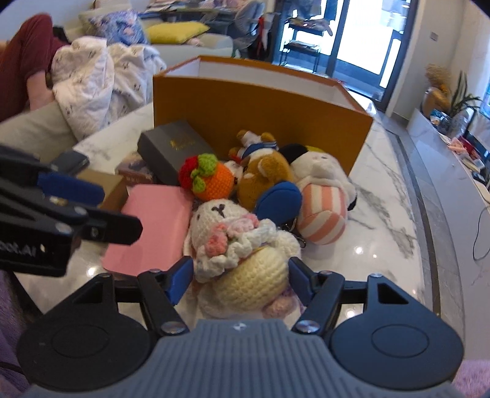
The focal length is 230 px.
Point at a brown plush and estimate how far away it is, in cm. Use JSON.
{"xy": [268, 167], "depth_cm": 19.8}
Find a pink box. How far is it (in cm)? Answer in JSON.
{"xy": [164, 209], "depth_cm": 21.6}
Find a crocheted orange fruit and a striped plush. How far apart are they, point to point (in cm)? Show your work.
Crocheted orange fruit: pixel (210, 180), depth ≈ 21.7 cm
Striped plush: pixel (322, 220), depth ≈ 20.1 cm
Offset in the image plane ≈ 11.0 cm
Depth offset = 21.7 - 20.1 = 1.6 cm
Distance = sqrt(offset in the image plane^2 + depth offset^2) = sqrt(11.0^2 + 1.6^2) = 11.1 cm
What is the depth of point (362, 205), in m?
0.30
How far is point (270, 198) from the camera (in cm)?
20.0
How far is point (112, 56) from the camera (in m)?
0.71
